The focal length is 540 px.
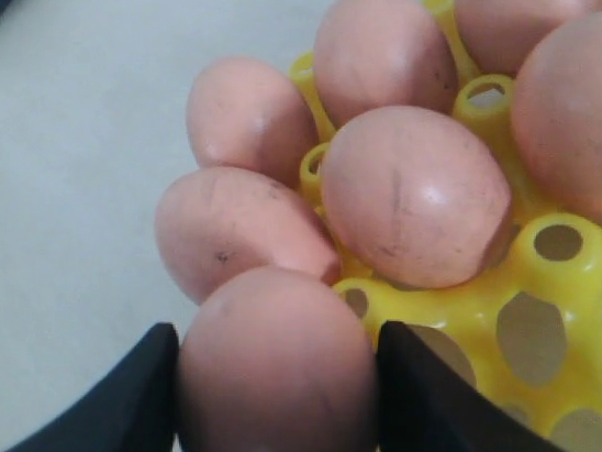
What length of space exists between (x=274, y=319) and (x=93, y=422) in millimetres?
34

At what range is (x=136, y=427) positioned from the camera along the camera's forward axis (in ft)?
0.28

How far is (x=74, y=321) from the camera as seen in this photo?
0.24 metres

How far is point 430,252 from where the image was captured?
0.12 metres

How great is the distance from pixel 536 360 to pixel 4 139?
14.03 inches

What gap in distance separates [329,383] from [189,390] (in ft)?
0.08

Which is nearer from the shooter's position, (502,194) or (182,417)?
(182,417)

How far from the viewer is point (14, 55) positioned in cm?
41.8

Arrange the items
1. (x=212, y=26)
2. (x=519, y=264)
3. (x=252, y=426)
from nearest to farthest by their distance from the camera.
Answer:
(x=252, y=426) < (x=519, y=264) < (x=212, y=26)

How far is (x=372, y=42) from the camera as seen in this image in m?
0.15

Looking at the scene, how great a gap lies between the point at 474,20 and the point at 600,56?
0.05 meters

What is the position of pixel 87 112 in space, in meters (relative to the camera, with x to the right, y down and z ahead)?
(-0.131, -0.069, 0.328)

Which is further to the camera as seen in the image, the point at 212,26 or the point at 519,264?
the point at 212,26

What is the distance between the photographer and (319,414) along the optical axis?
0.09 m

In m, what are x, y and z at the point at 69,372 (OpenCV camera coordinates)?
(-0.098, 0.062, 0.230)

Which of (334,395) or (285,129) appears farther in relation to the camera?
(285,129)

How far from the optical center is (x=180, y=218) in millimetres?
144

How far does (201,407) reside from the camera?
0.10m

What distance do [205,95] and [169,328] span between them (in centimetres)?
8.2

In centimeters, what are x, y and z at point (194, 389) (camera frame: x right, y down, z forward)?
(-1.9, 2.9, 9.8)

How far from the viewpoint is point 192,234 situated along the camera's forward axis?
0.463ft

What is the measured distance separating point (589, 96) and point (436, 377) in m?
0.06

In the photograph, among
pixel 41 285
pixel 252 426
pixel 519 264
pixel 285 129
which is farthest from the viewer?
pixel 41 285
